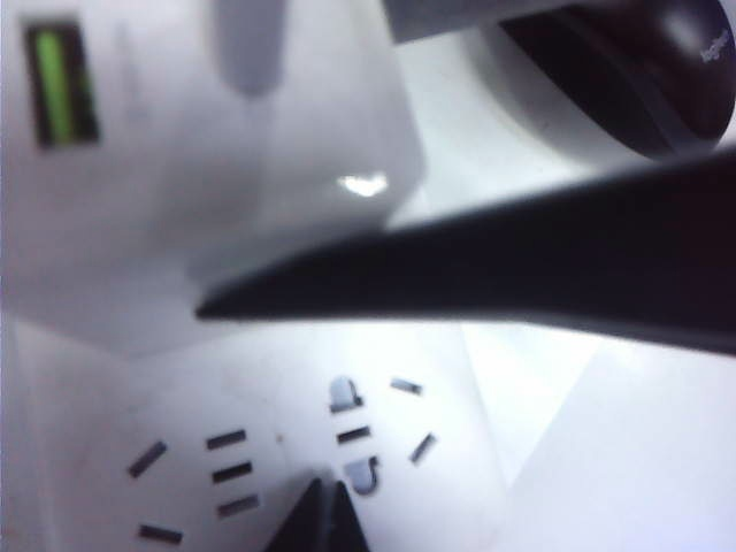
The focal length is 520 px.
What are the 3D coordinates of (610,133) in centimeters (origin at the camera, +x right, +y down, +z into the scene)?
(8.3, -5.1, 18.8)

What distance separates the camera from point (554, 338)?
0.531ft

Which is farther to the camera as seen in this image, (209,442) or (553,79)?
(553,79)

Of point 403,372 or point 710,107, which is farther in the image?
point 710,107

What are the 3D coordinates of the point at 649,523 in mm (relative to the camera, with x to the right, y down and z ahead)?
(80, 72, 154)

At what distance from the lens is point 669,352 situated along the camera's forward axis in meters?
0.17

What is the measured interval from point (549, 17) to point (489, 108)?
4.4 cm

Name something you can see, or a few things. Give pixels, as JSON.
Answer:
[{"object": "charger", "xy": [197, 173]}]

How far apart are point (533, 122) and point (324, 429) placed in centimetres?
12.7

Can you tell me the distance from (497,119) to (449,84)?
0.02m

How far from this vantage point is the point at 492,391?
15.1cm

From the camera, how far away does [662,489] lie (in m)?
0.16

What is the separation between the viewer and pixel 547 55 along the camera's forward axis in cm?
18.7

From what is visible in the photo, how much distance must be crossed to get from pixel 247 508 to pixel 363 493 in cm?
2.4

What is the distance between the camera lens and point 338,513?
8.7 cm

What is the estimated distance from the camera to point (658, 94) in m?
0.18

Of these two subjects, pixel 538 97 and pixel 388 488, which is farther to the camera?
pixel 538 97

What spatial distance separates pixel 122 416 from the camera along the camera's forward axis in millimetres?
101
